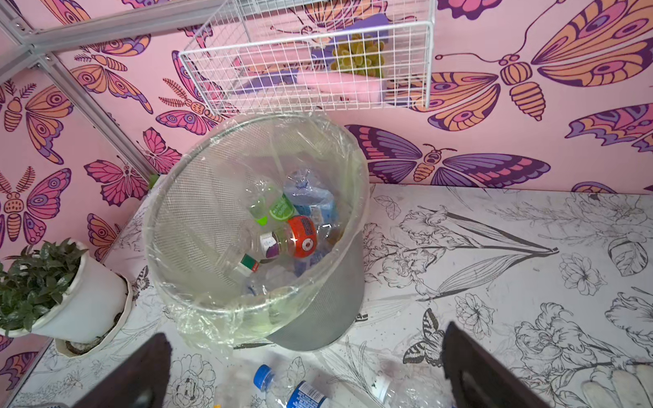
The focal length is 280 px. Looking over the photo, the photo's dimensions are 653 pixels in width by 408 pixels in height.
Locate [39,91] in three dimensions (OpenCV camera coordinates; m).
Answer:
(-0.637, -0.232, 0.560)

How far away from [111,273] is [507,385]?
71.3cm

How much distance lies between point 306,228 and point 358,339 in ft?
0.707

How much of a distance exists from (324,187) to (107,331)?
0.532m

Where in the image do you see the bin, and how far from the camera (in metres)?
(191, 213), 0.377 metres

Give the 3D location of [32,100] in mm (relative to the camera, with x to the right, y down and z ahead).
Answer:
(-641, -210, 550)

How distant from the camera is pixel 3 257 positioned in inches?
21.00

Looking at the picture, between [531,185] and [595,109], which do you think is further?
[531,185]

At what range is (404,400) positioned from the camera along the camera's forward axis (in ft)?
1.389

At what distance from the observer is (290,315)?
264 millimetres

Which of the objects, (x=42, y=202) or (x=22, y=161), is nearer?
(x=22, y=161)

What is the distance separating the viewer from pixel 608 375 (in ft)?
1.338

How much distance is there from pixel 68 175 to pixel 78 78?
21.8cm

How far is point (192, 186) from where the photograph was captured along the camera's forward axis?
0.378 m

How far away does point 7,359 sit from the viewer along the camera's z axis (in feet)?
1.828

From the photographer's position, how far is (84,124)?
65.3cm

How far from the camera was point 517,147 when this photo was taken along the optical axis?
0.520 metres

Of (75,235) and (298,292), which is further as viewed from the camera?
(75,235)
